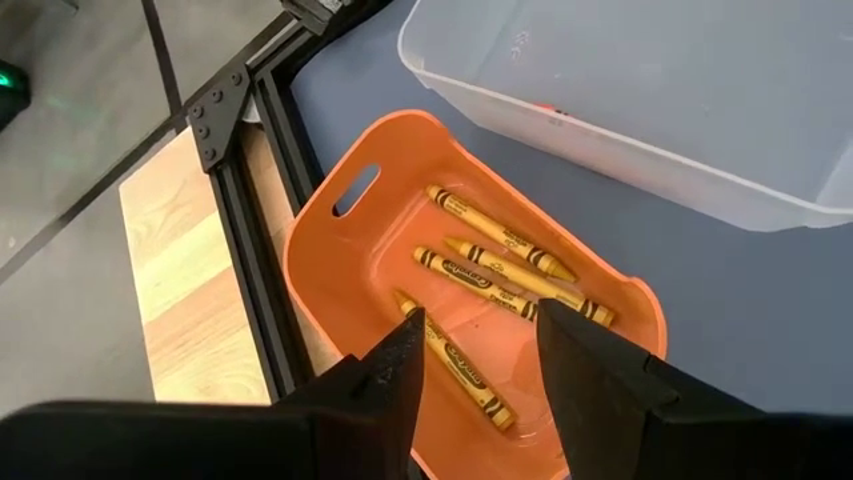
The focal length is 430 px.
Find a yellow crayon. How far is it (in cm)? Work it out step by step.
Position in the image: (537, 258)
Edge pixels: (427, 188), (575, 281)
Span in the image = √((575 - 427)² + (281 - 188)²) = 175 px
Real span ≈ 9.4 cm
Distance from the camera = focal length · real span / span in the image = 430 · 9.4 / 175 = 23.1 cm
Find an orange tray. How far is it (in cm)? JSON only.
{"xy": [348, 255], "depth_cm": 23.9}
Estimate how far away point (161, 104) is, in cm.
188.2
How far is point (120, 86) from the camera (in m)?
2.060
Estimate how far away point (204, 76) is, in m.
1.791
